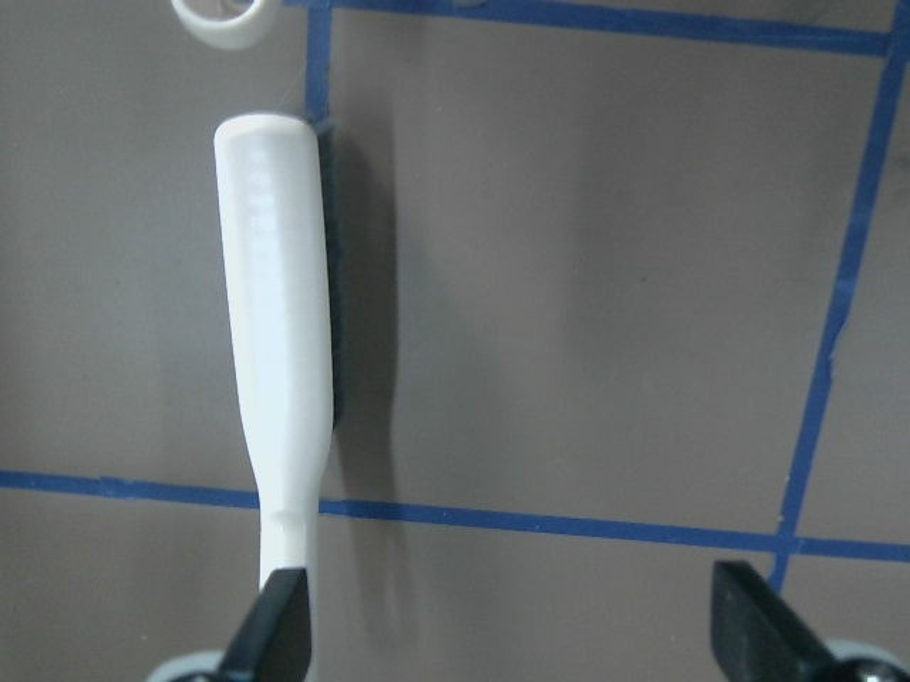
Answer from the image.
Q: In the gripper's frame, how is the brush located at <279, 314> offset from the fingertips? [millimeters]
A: 80 mm left, 60 mm up and 95 mm forward
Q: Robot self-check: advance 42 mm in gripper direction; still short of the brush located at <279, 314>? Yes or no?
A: yes
